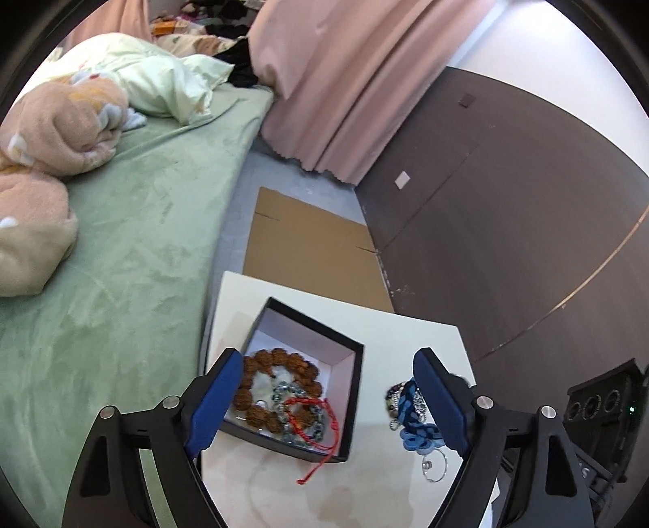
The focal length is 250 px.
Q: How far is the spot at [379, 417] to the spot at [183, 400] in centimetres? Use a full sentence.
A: The 3D distance between the spot at [379, 417] and the spot at [183, 400] comes to 25.2 centimetres.
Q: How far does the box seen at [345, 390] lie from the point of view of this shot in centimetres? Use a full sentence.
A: Seen from the camera, the box seen at [345, 390] lies at a depth of 21.7 centimetres.
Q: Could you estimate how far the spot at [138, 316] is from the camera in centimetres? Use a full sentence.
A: The camera sees the spot at [138, 316] at a depth of 18.8 centimetres.
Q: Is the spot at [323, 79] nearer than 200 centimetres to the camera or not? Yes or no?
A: Yes
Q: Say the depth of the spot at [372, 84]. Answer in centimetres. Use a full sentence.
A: The camera sees the spot at [372, 84] at a depth of 105.8 centimetres.
